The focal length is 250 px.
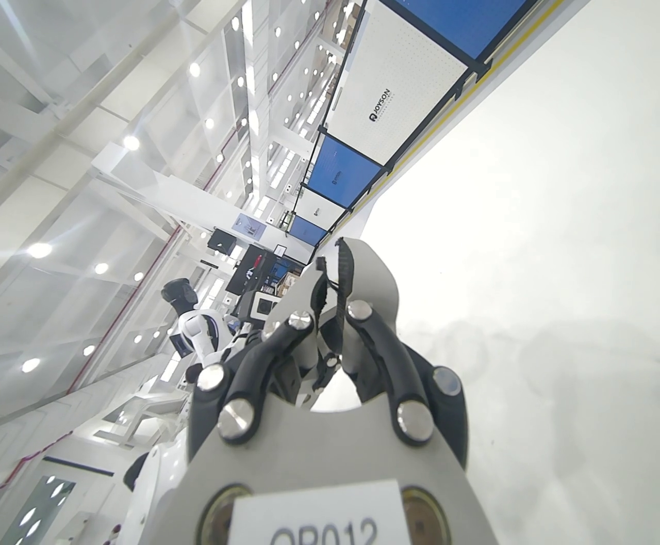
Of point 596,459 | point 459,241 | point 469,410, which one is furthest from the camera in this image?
point 459,241

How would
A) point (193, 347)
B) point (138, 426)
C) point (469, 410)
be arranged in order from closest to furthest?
point (469, 410)
point (193, 347)
point (138, 426)

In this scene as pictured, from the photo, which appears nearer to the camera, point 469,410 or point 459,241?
point 469,410

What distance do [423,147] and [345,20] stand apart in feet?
21.486

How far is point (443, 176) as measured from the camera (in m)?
0.377

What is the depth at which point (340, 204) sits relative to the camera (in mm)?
4185

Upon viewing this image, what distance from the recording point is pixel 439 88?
207.0cm

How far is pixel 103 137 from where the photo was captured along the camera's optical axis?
4.232 metres

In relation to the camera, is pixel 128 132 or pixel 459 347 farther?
pixel 128 132

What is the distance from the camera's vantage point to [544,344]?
0.150 m

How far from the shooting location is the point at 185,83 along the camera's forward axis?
4.939 meters

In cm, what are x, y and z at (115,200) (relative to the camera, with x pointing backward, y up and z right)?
(-469.7, 123.2, -445.3)

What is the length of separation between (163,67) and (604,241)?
6650 millimetres

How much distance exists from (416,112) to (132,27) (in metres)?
5.759

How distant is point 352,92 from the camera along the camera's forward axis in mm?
2341

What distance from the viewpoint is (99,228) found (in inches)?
181.24

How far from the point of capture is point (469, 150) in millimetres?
338

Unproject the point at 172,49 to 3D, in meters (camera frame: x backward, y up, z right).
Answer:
(-4.485, 4.128, -3.136)

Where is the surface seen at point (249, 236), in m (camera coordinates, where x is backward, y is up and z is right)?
(-5.186, 0.539, -1.840)

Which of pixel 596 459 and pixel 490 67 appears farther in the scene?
pixel 490 67

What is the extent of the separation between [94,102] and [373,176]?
5.313 metres

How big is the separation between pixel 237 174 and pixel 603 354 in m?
7.488

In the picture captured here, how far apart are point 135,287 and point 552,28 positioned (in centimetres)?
799.1
